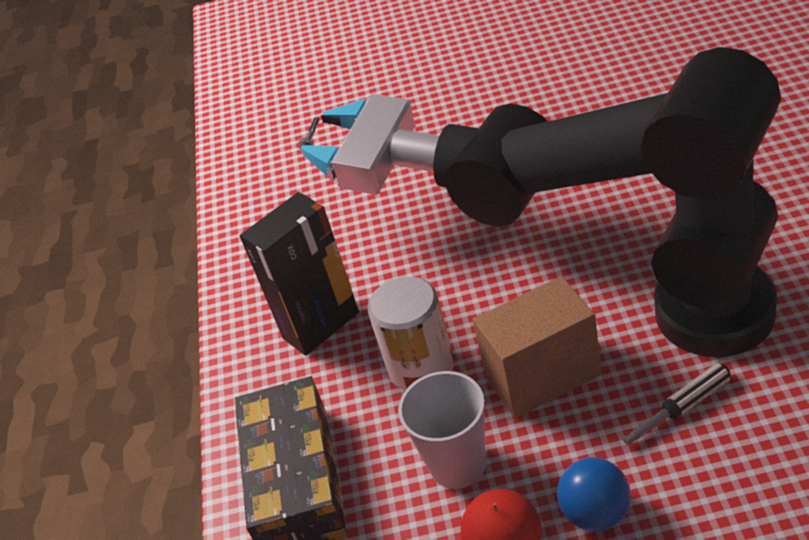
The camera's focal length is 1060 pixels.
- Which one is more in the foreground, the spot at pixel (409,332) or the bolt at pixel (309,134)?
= spot at pixel (409,332)
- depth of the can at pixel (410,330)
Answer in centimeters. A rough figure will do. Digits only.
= 107
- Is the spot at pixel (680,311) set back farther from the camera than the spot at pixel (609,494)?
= yes
